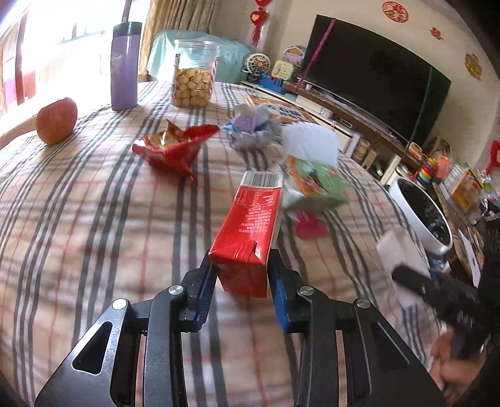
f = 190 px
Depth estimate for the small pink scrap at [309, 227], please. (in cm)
18.5 centimeters
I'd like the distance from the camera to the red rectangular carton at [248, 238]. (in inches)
4.1 inches
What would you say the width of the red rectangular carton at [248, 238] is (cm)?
3.0 centimeters
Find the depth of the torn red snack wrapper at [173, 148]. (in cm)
15.8 centimeters
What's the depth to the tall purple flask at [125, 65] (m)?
0.248 meters
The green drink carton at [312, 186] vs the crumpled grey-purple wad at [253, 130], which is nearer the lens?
the green drink carton
